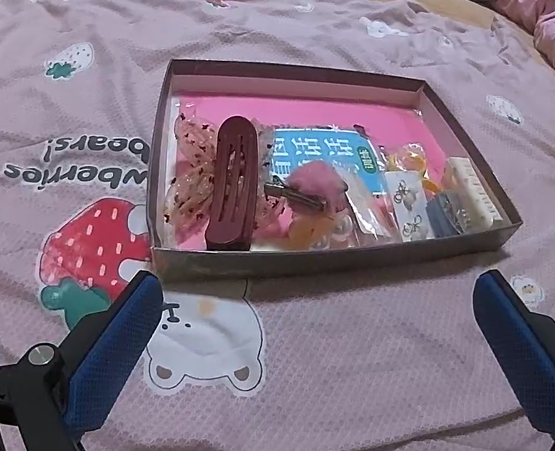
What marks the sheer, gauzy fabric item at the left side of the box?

Small dark spots

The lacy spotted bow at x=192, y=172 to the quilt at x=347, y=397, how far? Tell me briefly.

roughly 187mm

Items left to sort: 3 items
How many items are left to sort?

There are 3 items left to sort.

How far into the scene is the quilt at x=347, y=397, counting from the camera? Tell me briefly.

Depth: 215mm.

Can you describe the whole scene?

An open box with a pink interior rests on a pale pinkish bed cover decorated with cartoon prints. Inside are hair accessories, a blue printed packet and other small items. Two gripper fingers with blue pads reach in from the lower left and right edges.

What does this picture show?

A shallow open box of hair accessories and other small items sits on a printed bed cover, with two blue-padded gripper fingers in front of it.

